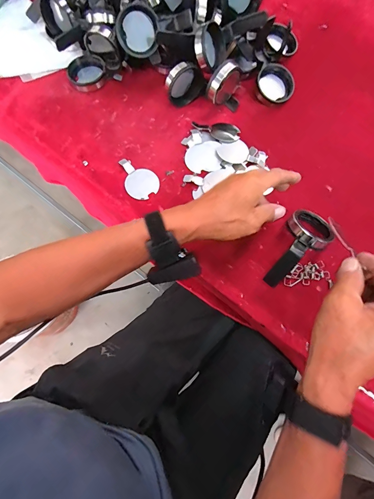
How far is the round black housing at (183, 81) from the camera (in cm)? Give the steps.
Opposite edges: (183, 62), (183, 106)
Real size ≈ 7.7 cm
Size in pixels = 106 − 62 = 44 px
Focal length ≈ 290 px
Depth = focal length × real size / size in pixels = 290 × 7.7 / 44 = 50.8 cm
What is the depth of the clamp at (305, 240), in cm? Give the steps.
Opposite edges: (263, 281), (327, 222)
Real size ≈ 12.8 cm
Size in pixels = √((327 − 263)² + (281 − 222)²) = 87 px
Depth = focal length × real size / size in pixels = 290 × 12.8 / 87 = 42.7 cm
